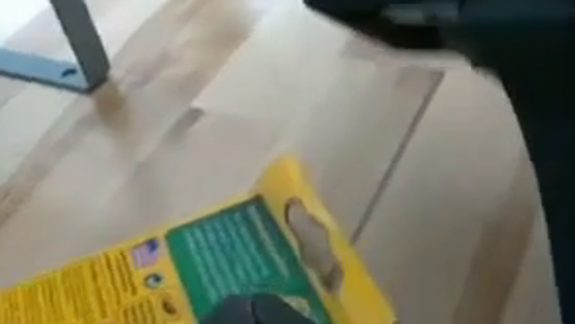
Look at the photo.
Question: Would you say the spot at pixel (112, 234) sits under 9 centimeters away from the camera?
A. No B. Yes
Answer: A.

Question: Check: the spot at pixel (548, 122) nearer than 6 centimeters to camera?
A. Yes B. No
Answer: B.

Question: Quick sanity check: the spot at pixel (36, 67) more than 20 centimeters out from the camera?
A. Yes B. No
Answer: A.

Question: Hey, which is nearer the camera, the spot at pixel (313, 248) or the spot at pixel (536, 126)?
A. the spot at pixel (313, 248) B. the spot at pixel (536, 126)
Answer: B.

Question: Quick one: depth of the spot at pixel (106, 83)?
A. 12 centimeters B. 18 centimeters C. 42 centimeters D. 28 centimeters
Answer: D.

Question: From where this photo was taken, how far away is the spot at pixel (134, 158)?
A. 12 centimeters B. 24 centimeters C. 46 centimeters
Answer: B.

Question: dist the spot at pixel (536, 126) to the spot at pixel (112, 234)?
A. 5 centimeters B. 3 centimeters C. 8 centimeters D. 13 centimeters
Answer: D.

